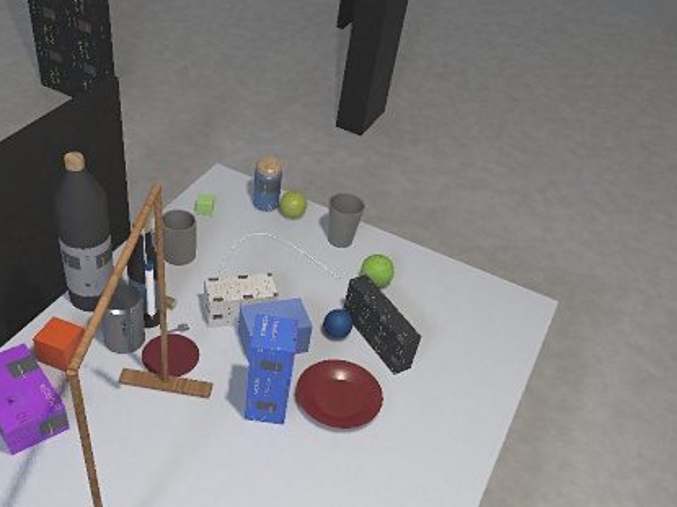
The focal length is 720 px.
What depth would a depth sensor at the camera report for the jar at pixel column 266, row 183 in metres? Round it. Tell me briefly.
1.6 meters from the camera.
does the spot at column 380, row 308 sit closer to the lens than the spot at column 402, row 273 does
yes
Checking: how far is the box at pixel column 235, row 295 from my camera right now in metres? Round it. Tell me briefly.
1.3 meters or so.
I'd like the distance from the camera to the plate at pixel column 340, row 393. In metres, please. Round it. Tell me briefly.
Estimated at 1.3 meters.
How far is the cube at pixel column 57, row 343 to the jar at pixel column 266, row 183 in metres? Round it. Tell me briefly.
Looks like 0.6 meters.
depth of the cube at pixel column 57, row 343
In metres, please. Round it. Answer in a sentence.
It's 1.2 meters away.
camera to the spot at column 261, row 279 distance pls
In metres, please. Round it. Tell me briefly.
1.4 meters.
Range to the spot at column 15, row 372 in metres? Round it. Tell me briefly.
Close to 1.1 meters.
